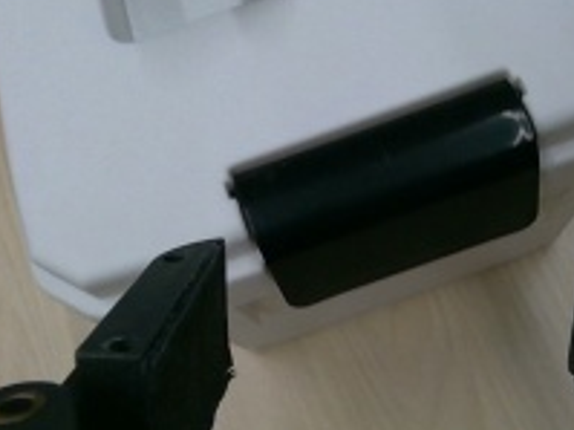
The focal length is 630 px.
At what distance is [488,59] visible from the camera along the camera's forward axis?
0.142 m

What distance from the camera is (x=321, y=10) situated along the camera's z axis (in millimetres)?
156

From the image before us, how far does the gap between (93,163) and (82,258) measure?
2.3 centimetres

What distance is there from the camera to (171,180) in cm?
14.7

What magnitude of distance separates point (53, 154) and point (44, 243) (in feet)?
0.074

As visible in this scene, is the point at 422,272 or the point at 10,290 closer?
the point at 422,272

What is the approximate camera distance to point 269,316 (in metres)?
0.221

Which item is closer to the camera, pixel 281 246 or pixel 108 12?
pixel 281 246

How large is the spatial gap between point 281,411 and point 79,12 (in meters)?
0.177

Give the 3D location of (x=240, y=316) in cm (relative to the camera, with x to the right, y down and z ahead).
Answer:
(-1.5, 3.4, 21.0)

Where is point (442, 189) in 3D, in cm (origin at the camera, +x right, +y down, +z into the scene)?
(3.5, -0.6, 13.7)

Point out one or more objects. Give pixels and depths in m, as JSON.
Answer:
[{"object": "black latch", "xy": [385, 186], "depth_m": 0.138}]

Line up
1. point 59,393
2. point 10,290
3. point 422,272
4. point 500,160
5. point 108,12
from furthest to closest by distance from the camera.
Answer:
point 10,290
point 422,272
point 108,12
point 500,160
point 59,393

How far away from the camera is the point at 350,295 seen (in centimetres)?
23.6

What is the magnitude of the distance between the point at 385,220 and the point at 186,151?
0.049 m

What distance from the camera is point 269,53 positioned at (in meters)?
0.154

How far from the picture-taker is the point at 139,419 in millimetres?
70

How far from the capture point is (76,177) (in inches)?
5.98
